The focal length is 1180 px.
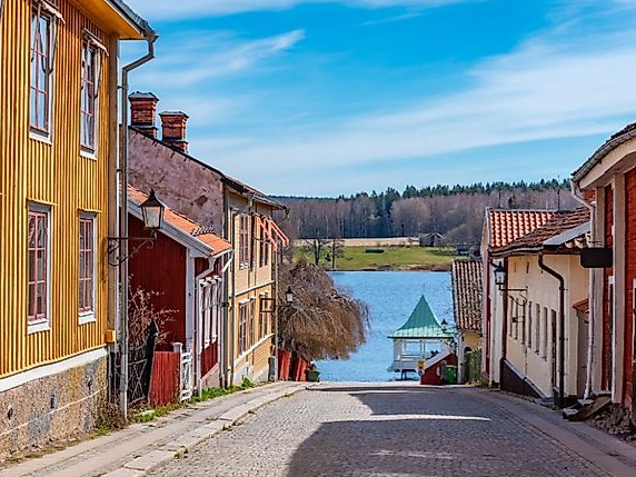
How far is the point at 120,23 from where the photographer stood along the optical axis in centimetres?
1644

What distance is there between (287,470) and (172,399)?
10545 mm

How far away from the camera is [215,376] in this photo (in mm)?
29064

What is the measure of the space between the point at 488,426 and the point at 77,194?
7.68m

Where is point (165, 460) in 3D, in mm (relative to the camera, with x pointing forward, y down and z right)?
(13038, 2456, -1688)

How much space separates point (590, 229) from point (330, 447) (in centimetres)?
842

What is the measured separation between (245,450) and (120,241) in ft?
13.1

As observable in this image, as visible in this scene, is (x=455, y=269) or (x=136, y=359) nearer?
(x=136, y=359)

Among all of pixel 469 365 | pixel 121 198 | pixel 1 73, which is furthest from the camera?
pixel 469 365

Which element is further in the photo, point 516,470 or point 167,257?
point 167,257

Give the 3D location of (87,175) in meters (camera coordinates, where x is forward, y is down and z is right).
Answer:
(15.73, -0.84, -3.07)

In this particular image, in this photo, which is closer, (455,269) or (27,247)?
(27,247)

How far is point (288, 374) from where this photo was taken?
45.5m

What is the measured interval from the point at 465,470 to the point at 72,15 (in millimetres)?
7444

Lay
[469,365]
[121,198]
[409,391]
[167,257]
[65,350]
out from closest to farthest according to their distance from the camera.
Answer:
[65,350]
[121,198]
[167,257]
[409,391]
[469,365]

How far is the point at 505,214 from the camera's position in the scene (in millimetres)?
36957

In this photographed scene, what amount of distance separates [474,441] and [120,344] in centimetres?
545

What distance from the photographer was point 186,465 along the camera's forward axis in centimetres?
1303

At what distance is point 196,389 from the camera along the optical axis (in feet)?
82.7

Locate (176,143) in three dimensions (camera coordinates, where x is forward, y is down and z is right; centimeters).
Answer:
(3259, -261, -391)

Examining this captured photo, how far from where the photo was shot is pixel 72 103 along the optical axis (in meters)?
14.9

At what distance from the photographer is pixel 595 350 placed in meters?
19.4

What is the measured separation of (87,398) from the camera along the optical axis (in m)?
15.6
